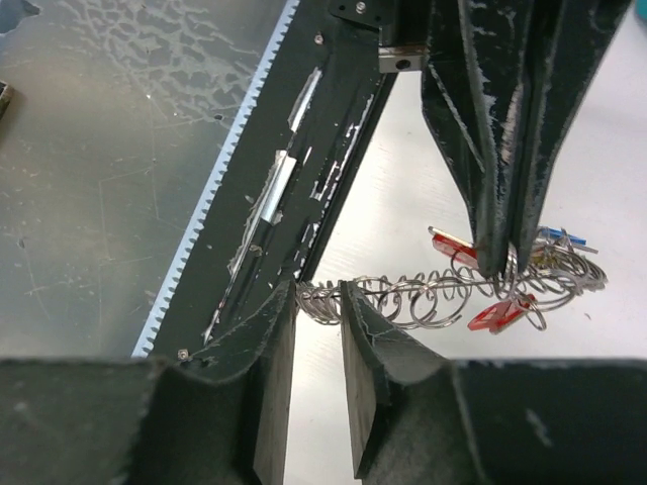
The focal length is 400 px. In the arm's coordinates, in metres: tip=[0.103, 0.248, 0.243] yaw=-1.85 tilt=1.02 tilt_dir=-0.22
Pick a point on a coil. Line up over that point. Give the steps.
Coil: at (558, 275)
Going straight down, the gripper lands at: (324, 289)
Offset right in the picture ~ 0.090 m
Offset up in the picture ~ 0.004 m
Picture right, in the arm's axes = (cos(yaw), sin(yaw)) = (cos(-1.85), sin(-1.85)) = (-0.276, -0.961)
Picture up, in the arm's axes = (-sin(yaw), cos(yaw)) = (0.961, -0.276)
Move = offset right * picture right + offset up * picture up = 0.090 * (-0.276, -0.961) + 0.004 * (0.961, -0.276) = (-0.021, -0.088) m
Goal = tip + move = (0.103, 0.248) + (-0.021, -0.088) = (0.082, 0.160) m
Length of the move = sqrt((-0.021)**2 + (-0.088)**2) = 0.090 m
Lined up before the move (within 0.02 m)? 0.090 >= 0.02, so no
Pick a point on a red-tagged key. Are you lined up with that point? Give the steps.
Red-tagged key: at (455, 248)
Going straight down, the gripper lands at: (324, 289)
Offset right in the picture ~ 0.055 m
Offset up in the picture ~ 0.017 m
Picture right, in the arm's axes = (cos(yaw), sin(yaw)) = (cos(-1.85), sin(-1.85)) = (-0.276, -0.961)
Picture up, in the arm's axes = (-sin(yaw), cos(yaw)) = (0.961, -0.276)
Move = offset right * picture right + offset up * picture up = 0.055 * (-0.276, -0.961) + 0.017 * (0.961, -0.276) = (0.001, -0.058) m
Goal = tip + move = (0.103, 0.248) + (0.001, -0.058) = (0.104, 0.190) m
Length of the move = sqrt(0.001**2 + (-0.058)**2) = 0.058 m
Lined up (within 0.02 m)? 0.058 >= 0.02, so no
